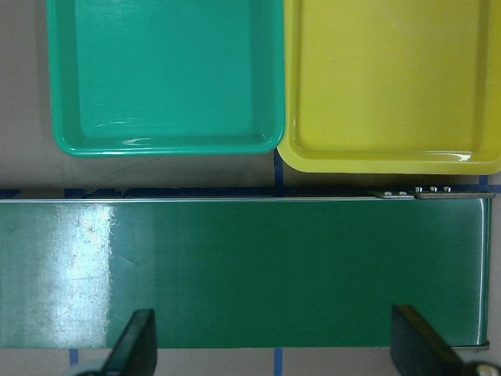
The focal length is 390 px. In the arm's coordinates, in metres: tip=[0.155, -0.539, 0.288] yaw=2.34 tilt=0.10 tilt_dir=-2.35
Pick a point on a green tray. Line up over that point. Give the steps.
Green tray: at (167, 65)
Going straight down, the gripper lands at: (256, 233)
Gap right in the picture ≈ -0.092 m
Gap up in the picture ≈ 0.181 m
Picture right, in the arm's axes = (cos(yaw), sin(yaw)) = (cos(2.34), sin(2.34)) = (-0.696, 0.718)
Picture up, in the arm's axes = (-sin(yaw), cos(yaw)) = (-0.718, -0.696)
Move = gap right * picture right + gap up * picture up = -0.092 * (-0.696, 0.718) + 0.181 * (-0.718, -0.696) = (-0.066, -0.192) m
Goal = tip + move = (0.155, -0.539) + (-0.066, -0.192) = (0.089, -0.731) m
Length of the move = sqrt((-0.066)^2 + (-0.192)^2) = 0.203 m
Lined up before the move (within 0.02 m)? 0.203 >= 0.02, so no
